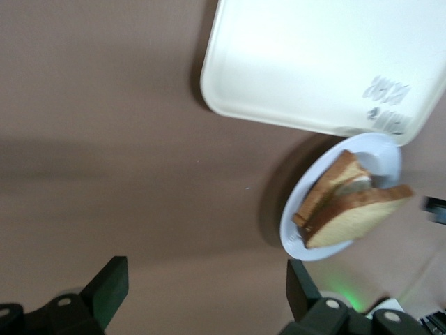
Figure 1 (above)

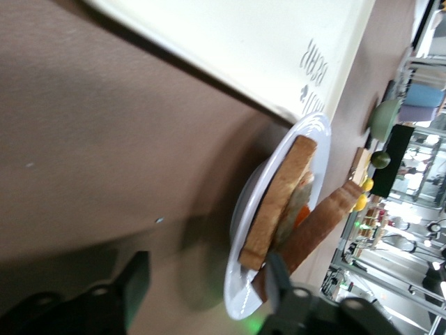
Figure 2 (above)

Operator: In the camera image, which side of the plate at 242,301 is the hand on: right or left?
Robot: Left.
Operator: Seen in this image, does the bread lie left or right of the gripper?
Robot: Right.
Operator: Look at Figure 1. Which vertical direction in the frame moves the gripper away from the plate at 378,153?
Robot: Down.
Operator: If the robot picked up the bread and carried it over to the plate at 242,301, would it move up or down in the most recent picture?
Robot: Down.
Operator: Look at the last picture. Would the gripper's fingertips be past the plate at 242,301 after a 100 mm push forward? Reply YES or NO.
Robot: YES.
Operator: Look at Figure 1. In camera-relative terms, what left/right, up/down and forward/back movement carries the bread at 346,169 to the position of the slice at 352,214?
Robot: Right 0 mm, down 54 mm and back 16 mm.
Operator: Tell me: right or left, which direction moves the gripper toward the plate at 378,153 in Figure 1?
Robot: Right.
